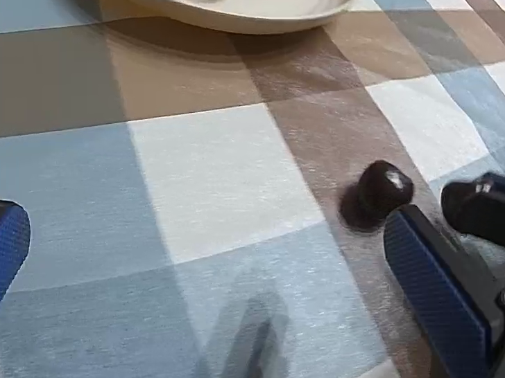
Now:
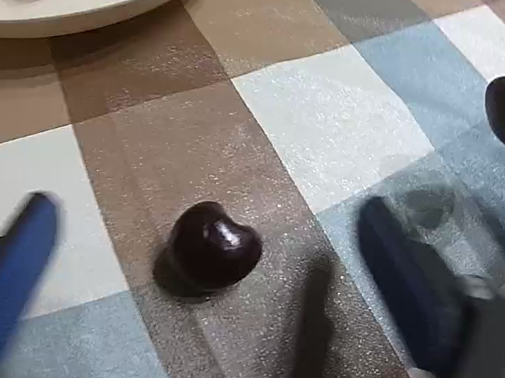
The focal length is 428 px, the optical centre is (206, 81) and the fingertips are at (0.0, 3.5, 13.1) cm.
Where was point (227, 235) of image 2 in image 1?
[401, 180]
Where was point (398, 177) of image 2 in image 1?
[470, 166]
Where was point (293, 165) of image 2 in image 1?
[410, 150]
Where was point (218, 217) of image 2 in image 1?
[393, 169]
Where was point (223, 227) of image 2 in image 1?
[398, 175]
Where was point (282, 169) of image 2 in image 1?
[405, 152]
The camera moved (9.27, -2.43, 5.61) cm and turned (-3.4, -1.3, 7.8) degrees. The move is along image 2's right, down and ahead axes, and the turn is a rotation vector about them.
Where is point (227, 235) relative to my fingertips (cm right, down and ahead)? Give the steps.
In image 1: (401, 180)
Lens distortion: too large to triangulate
Estimated depth ≈ 12.4 cm
Right of the camera ≈ 0.7 cm
Down from the camera ≈ 4.7 cm
From the fingertips = (right, down, depth) - fingertips = (0.7, 4.7, 12.4) - (0.0, 3.5, 13.1) = (0.7, 1.2, -0.7) cm
Is that point where the fingertips would close? yes
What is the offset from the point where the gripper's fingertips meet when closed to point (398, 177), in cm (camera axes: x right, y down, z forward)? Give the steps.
In image 1: (470, 166)
Lens distortion: too large to triangulate
Estimated depth ≈ 17.0 cm
Right of the camera ≈ 8.4 cm
Down from the camera ≈ 4.2 cm
From the fingertips = (right, down, depth) - fingertips = (8.4, 4.2, 17.0) - (0.0, 3.5, 13.1) = (8.4, 0.7, 3.9) cm
Is that point where the fingertips would close? no
